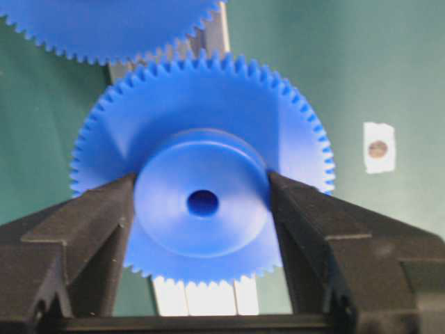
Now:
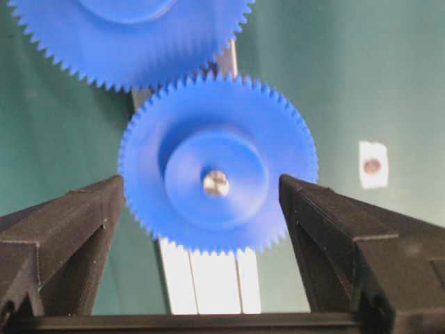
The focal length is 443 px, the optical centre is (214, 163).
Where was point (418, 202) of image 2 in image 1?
[427, 189]
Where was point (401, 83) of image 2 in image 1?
[413, 56]
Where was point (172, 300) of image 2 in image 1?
[157, 297]
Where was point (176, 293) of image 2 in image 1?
[161, 290]
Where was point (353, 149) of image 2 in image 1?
[358, 131]
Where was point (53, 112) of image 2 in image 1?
[19, 89]
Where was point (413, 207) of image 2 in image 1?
[421, 193]
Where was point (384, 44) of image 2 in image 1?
[395, 11]
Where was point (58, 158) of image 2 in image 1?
[27, 141]
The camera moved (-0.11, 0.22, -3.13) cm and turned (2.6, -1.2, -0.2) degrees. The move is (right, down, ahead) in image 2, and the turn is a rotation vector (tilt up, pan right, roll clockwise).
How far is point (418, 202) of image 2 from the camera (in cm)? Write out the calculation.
Same point in image 1: (427, 189)
Lens distortion: small
Corrected for the turn = (427, 189) rotated by (-2.6, 1.2, 0.2) degrees = (439, 210)
Parallax in x = 439 − 418 = 21 px
Pixels from centre = 439 − 214 = 225 px
Depth = (focal length × move right − pixels from centre × move ahead) ÷ parallax = (443 × (-0.11) − 225 × (-3.13)) ÷ 21 = (-48.73 − (-704.25)) ÷ 21 = 655.52 ÷ 21 = 31.2 cm
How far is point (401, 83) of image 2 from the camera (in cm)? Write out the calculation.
Same point in image 1: (413, 56)
Lens distortion: small
Corrected for the turn = (413, 56) rotated by (-2.6, 1.2, 0.2) degrees = (423, 77)
Parallax in x = 423 − 401 = 22 px
Pixels from centre = 423 − 214 = 209 px
Depth = (focal length × move right − pixels from centre × move ahead) ÷ parallax = (443 × (-0.11) − 209 × (-3.13)) ÷ 22 = (-48.73 − (-654.17)) ÷ 22 = 605.44 ÷ 22 = 27.5 cm
